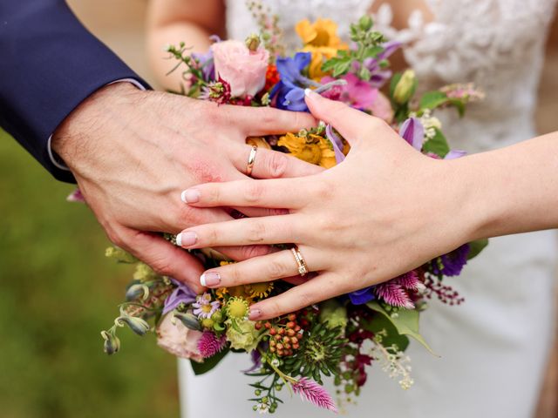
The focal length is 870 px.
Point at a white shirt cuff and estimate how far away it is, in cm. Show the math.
Location: (50, 149)
Opposite edges: (51, 161), (132, 78)
Size in pixels = sqrt((132 - 51)**2 + (161 - 78)**2) = 116 px
True size ~ 7.8 cm
Depth = focal length * true size / size in pixels = 870 * 7.8 / 116 = 58.5 cm
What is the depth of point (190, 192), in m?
0.516
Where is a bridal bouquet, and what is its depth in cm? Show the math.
Location: (328, 320)
Opposite edges: (268, 411), (335, 24)
Size in pixels = sqrt((335 - 268)**2 + (411 - 24)**2) = 393 px
True size ~ 24.3 cm
Depth = focal length * true size / size in pixels = 870 * 24.3 / 393 = 53.8 cm
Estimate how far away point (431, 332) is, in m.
0.752
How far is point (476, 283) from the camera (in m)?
0.772
